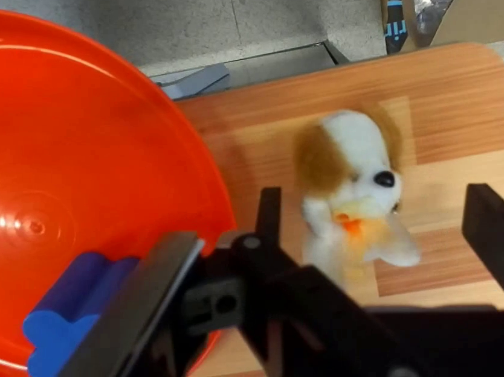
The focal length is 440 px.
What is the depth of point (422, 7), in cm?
63.5
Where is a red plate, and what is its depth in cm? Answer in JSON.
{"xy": [65, 166], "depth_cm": 19.1}
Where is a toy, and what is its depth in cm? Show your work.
Location: (347, 152)
Edges: (302, 203), (401, 188)
Span in the image = sqrt((401 - 302)**2 + (203 - 188)**2) = 100 px
Physical span ~ 4.2 cm
Depth = focal length * physical span / span in the image = 440 * 4.2 / 100 = 18.5 cm
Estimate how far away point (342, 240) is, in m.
0.19
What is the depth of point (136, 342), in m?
0.09
